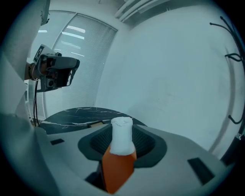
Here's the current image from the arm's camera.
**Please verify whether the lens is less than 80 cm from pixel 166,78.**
Yes.

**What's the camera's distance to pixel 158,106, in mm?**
Close to 470 mm.

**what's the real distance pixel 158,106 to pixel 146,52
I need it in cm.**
70.6 cm

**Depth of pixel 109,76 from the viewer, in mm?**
The depth is 1023 mm.

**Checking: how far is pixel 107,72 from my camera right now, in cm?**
That's 106.6 cm.

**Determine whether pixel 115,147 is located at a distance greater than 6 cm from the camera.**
Yes.

